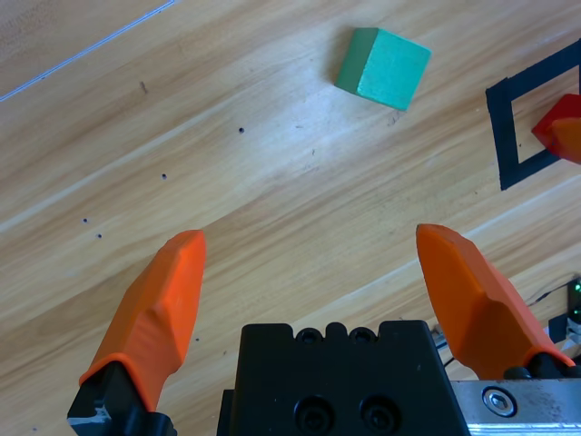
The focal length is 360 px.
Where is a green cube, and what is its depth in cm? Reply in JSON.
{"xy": [384, 64], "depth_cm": 22.1}
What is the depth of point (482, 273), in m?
0.10
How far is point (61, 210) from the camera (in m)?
0.26
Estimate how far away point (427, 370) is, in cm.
7.2
